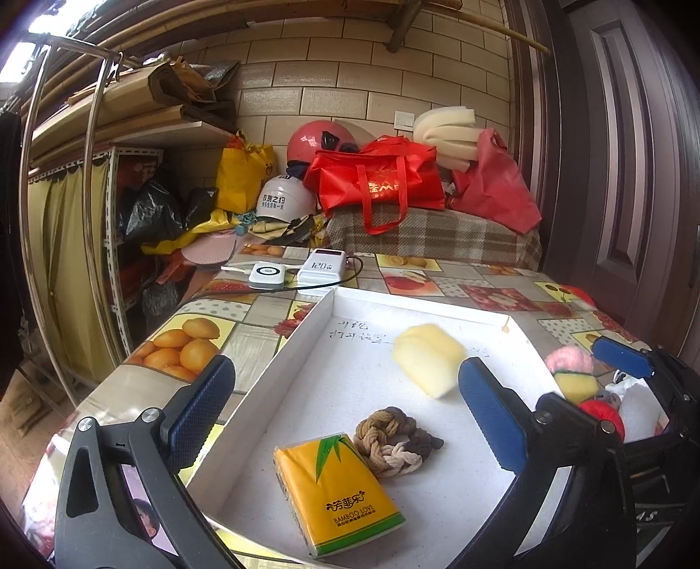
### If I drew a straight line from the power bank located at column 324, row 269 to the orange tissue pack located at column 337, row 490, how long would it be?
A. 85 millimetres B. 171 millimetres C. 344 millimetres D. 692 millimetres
C

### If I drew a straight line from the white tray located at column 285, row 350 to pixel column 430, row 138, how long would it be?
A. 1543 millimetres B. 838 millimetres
B

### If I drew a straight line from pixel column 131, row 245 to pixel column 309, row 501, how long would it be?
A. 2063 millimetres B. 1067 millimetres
B

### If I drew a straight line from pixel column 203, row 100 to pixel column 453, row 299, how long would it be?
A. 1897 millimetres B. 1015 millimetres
B

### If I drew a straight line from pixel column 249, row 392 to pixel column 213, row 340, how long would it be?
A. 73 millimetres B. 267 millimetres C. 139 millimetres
C

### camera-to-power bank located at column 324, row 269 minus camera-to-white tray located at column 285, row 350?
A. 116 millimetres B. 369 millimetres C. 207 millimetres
C

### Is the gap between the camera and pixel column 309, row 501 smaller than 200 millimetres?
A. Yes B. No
A

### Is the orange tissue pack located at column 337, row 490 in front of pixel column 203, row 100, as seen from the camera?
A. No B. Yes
B

